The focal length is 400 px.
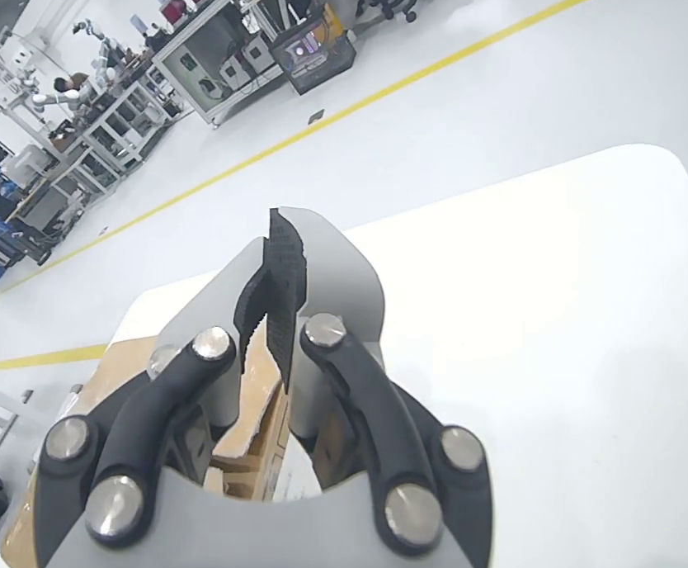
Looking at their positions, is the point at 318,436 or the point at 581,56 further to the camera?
the point at 581,56

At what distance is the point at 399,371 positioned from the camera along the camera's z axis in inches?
17.37

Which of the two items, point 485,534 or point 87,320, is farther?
point 87,320

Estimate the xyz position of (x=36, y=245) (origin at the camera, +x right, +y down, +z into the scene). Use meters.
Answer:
(-3.897, -0.442, 4.398)

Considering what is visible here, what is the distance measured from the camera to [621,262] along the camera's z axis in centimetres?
38.4

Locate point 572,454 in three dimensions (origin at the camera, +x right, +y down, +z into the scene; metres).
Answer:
(0.167, 0.125, 0.326)

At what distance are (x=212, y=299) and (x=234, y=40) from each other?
4.00m

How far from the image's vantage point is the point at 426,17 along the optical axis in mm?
2545

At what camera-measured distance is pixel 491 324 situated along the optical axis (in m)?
0.42

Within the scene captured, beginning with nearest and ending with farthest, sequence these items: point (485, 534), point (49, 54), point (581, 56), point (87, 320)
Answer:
point (485, 534) → point (581, 56) → point (87, 320) → point (49, 54)

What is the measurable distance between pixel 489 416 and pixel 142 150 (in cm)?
560.5

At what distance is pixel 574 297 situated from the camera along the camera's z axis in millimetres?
390

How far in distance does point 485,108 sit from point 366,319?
1.80 metres

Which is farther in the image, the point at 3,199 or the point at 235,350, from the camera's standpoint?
the point at 3,199

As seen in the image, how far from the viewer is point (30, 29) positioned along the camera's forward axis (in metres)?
5.06

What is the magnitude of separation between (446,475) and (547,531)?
0.30m

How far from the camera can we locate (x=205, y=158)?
3.36 metres

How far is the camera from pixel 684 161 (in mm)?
1081

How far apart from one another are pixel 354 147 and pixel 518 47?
33.91 inches

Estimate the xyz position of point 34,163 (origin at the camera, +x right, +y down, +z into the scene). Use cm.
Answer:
(-394.0, -149.3, 429.6)

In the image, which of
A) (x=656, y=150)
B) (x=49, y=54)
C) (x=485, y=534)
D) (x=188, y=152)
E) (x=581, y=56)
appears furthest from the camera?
(x=49, y=54)

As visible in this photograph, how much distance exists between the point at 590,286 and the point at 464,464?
1.226 ft

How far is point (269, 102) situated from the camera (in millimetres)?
3288
